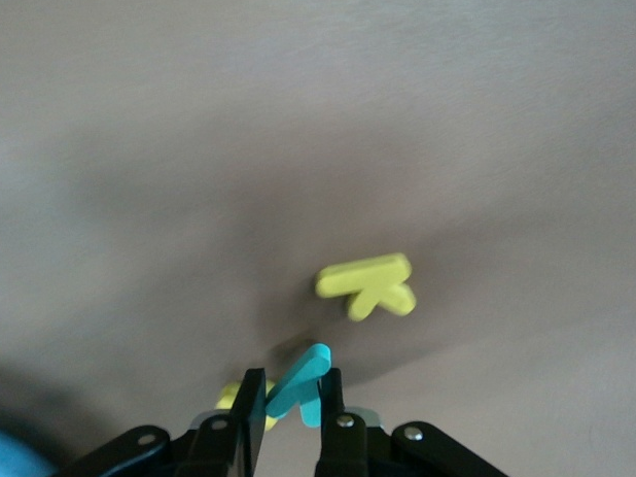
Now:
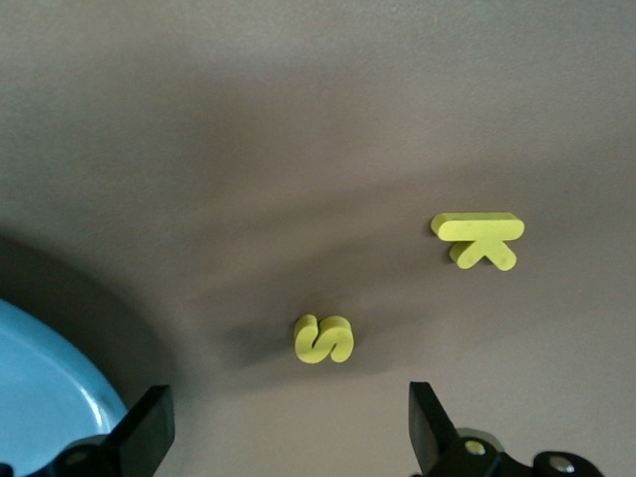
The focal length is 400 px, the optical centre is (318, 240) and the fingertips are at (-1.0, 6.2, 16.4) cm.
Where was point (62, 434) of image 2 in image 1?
out of view
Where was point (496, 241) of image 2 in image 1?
[386, 285]
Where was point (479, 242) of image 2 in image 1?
[367, 290]
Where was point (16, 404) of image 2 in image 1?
out of view
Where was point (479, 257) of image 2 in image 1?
[372, 305]
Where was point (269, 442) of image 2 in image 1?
out of view
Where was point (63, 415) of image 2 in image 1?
out of view
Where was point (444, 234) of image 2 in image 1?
[324, 291]
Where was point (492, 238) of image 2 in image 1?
[379, 283]
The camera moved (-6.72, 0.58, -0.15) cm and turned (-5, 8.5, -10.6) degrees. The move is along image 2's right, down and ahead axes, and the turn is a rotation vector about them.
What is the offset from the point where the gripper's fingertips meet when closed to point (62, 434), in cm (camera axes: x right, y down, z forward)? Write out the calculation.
Same point in image 1: out of view, so can't triangulate
Depth: about 17.3 cm
Right of the camera: about -11.2 cm
Down from the camera: about 8.5 cm
Offset = (right, down, depth) - fingertips = (-11.2, 8.5, 17.3) - (-1.0, 6.2, 16.4) = (-10.2, 2.3, 0.9) cm
Would closing now pinch that exact spot? no
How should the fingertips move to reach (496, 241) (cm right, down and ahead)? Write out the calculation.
Same point in image 1: (386, 285)
Lens distortion: small
With the camera's turn undone = (386, 285) rotated by (5, -8.5, 10.6) degrees = (320, 256)
Parallax in x = 320 - 496 = -176 px
Pixels from centre = 320 - 318 = 2 px
Depth = (focal length * move right - pixels from centre * move ahead) / parallax = (400 * (-6.72) - 2 * (-0.15)) / (-176) = (-2688 - (-0.3)) / (-176) = -2687.7 / (-176) = 15.3 cm
Right of the camera = (x - centre x) * depth / focal length = (496 - 318) * 15.3 / 400 = 6.8 cm
Down from the camera = (y - centre y) * depth / focal length = (241 - 240) * 15.3 / 400 = 0.0 cm
Offset = (right, down, depth) - fingertips = (6.8, 0.0, 15.3) - (-1.0, 6.2, 16.4) = (7.8, -6.2, -1.1) cm
Would closing now pinch that exact spot? no
